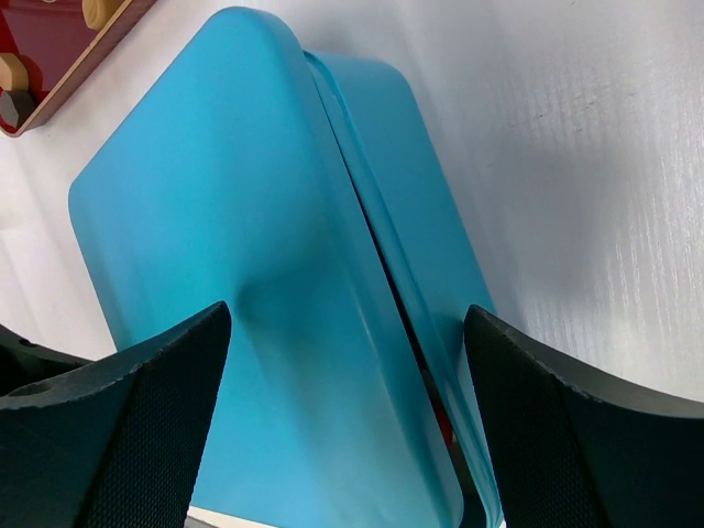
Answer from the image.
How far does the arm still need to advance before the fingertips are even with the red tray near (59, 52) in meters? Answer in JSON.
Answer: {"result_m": 0.211}
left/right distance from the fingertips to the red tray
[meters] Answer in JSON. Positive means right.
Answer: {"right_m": -0.197}
